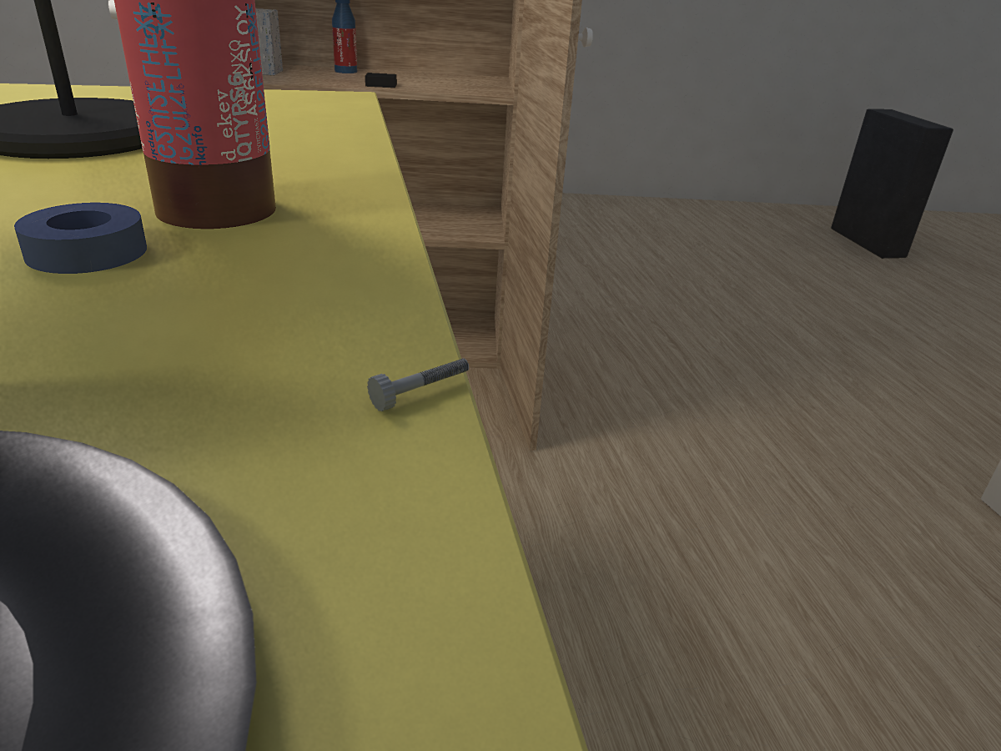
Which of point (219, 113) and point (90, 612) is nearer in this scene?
point (90, 612)

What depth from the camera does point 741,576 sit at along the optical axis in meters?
1.23

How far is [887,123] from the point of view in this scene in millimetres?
2540

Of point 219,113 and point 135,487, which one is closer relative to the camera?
point 135,487

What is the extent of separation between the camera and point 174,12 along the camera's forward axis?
0.39 meters

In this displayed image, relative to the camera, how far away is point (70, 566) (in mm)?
201

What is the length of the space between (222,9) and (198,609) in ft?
1.15

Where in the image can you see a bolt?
[388, 389]

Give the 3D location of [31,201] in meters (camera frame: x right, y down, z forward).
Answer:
(-0.310, -0.115, 0.479)

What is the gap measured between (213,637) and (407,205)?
38.5 cm

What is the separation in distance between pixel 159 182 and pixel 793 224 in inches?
111.75

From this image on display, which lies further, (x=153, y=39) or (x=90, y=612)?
(x=153, y=39)

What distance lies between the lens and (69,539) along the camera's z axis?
20.8 cm

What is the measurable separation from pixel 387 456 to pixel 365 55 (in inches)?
62.69

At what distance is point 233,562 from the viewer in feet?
0.65

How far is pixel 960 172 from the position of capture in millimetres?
3081

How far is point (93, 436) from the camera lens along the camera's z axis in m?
0.27

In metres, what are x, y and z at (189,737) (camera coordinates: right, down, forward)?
(-0.067, 0.078, 0.157)
